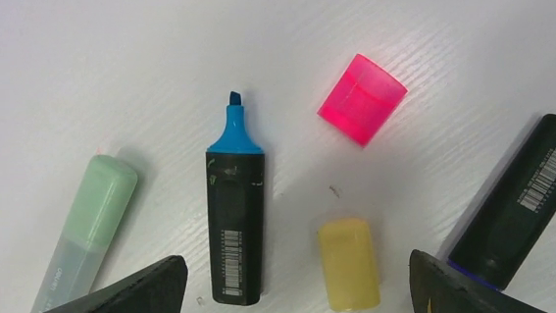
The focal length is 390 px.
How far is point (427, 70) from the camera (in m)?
0.17
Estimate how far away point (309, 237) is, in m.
0.19
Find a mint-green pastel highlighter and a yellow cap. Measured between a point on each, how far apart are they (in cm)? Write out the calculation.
Mint-green pastel highlighter: at (108, 184), depth ~ 18.0 cm
Yellow cap: at (348, 259), depth ~ 17.2 cm
Gap in the image plane ~ 11.7 cm
Depth gap = 18.0 - 17.2 = 0.8 cm
Straight-line distance = sqrt(gap in the image plane**2 + depth gap**2) = sqrt(11.7**2 + 0.8**2) = 11.7 cm
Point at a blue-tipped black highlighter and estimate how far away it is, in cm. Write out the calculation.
Position in the image: (234, 158)
Edges: (235, 92), (235, 304)
Apparent size = 304 - 92 = 212 px
Actual size ~ 9.9 cm
Distance = focal length * actual size / apparent size = 390 * 9.9 / 212 = 18.2 cm
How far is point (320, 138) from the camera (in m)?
0.18
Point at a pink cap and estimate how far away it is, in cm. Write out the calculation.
Position in the image: (365, 96)
Edges: (341, 130), (384, 70)
Apparent size = sqrt((384 - 341)**2 + (130 - 70)**2) = 74 px
Actual size ~ 3.0 cm
Distance = focal length * actual size / apparent size = 390 * 3.0 / 74 = 15.8 cm
